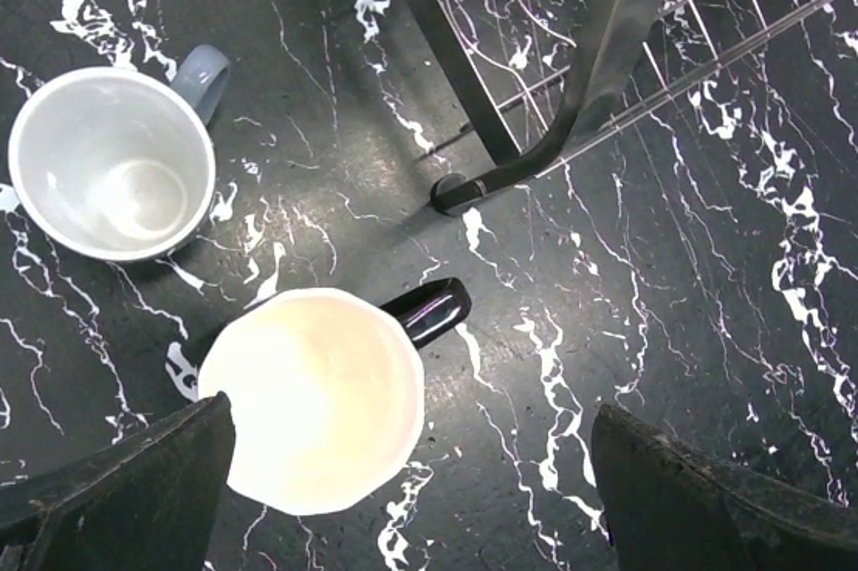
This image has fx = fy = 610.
Question: how wide would u say the small white cup is
(in metres)
Answer: 0.069 m

Question: What's the spatial distance between the small white cup at pixel (110,161) and the rack corner post at pixel (552,135) in metres?
Answer: 0.203 m

Question: Compare the depth of the small white cup and the rack corner post. Which is farther?
Answer: The small white cup

